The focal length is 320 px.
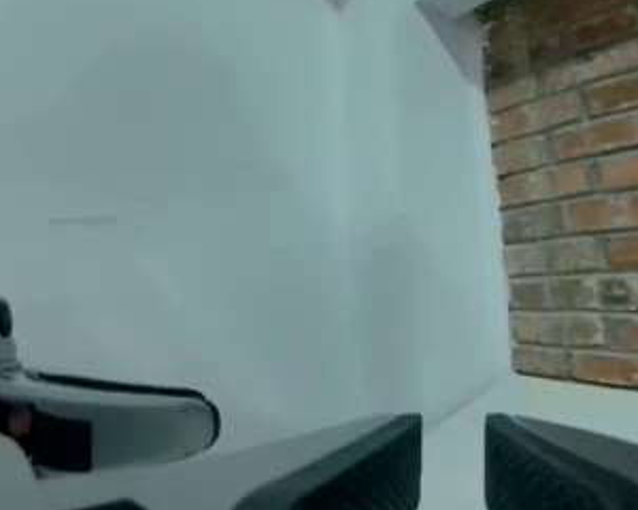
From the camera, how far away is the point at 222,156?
46.9 centimetres

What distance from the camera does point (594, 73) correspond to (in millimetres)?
311

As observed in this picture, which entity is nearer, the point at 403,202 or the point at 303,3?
the point at 403,202

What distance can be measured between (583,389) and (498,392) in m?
0.134

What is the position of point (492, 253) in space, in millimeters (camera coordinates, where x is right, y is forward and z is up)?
(281, 476, 2)

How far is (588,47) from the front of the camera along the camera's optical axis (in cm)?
31.3

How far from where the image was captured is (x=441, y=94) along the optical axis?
1.511 ft

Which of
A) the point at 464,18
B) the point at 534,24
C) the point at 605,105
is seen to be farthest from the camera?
the point at 464,18

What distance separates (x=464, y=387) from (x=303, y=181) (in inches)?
16.10

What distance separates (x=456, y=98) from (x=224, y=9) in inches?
16.02

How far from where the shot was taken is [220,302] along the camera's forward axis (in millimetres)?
454

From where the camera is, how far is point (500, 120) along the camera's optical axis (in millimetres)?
466

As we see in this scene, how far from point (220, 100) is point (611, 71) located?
0.571 metres

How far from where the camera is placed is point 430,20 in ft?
1.508

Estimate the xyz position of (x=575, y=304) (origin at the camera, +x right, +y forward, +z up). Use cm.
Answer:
(36.7, 36.4, -7.7)

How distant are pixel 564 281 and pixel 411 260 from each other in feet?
0.795

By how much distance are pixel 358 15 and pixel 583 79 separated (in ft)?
1.298

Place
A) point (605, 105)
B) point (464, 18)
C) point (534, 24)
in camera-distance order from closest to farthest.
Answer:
point (605, 105) < point (534, 24) < point (464, 18)

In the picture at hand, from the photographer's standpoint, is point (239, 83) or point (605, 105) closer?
point (605, 105)

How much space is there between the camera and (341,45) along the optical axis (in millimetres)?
542

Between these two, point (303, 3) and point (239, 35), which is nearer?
point (239, 35)

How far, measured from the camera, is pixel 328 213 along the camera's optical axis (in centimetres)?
52.9

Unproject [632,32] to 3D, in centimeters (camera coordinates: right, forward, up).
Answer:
(40.0, 24.9, 33.3)
